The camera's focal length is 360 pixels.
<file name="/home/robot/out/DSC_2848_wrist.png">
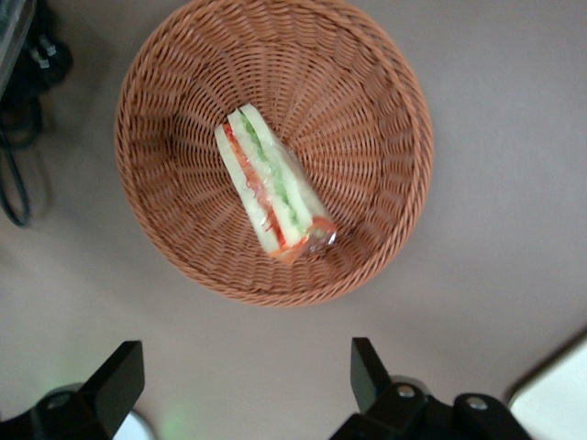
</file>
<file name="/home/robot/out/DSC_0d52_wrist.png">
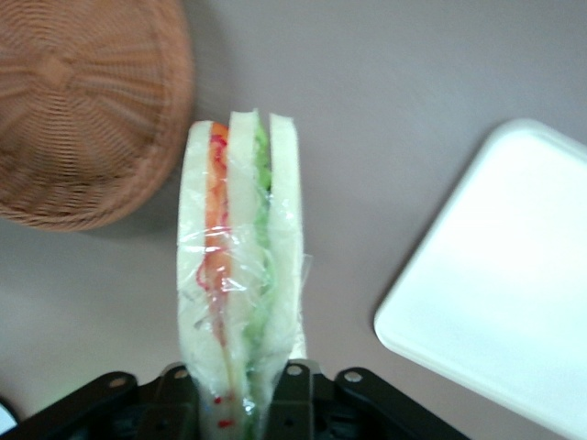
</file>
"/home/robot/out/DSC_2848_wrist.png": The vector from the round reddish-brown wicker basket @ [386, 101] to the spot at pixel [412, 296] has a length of 220 mm.
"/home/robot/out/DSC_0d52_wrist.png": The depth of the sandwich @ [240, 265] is 113 mm.
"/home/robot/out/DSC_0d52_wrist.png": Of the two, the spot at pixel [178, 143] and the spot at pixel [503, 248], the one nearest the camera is the spot at pixel [178, 143].
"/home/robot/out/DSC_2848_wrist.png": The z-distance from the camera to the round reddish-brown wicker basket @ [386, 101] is 310 mm.
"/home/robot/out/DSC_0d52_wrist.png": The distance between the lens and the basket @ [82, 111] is 349 mm.
